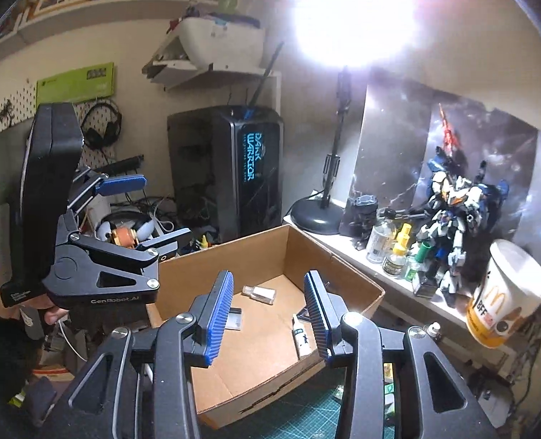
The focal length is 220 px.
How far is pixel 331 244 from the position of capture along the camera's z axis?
0.472 metres

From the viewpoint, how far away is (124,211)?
726mm

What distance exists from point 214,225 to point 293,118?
0.528 m

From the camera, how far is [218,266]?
0.434m

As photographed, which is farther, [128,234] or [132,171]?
[132,171]

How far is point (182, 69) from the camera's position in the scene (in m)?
0.475

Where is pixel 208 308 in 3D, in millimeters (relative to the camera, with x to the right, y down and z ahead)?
(-25, 36, 83)

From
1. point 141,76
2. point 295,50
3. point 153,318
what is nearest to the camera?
point 153,318

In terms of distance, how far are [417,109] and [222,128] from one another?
0.462 metres

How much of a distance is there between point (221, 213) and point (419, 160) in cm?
53.7

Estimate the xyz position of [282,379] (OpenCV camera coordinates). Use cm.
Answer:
(1.6, 19.7, 22.1)

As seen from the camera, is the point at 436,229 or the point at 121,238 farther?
the point at 121,238

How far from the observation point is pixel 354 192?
0.453 m

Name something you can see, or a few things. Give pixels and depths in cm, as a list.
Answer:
- white glue tube (301, 339): 37.8 cm

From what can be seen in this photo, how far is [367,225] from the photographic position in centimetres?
43.9

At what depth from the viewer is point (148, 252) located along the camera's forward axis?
0.460 feet

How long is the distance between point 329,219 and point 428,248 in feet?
0.804

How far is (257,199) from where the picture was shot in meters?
0.617
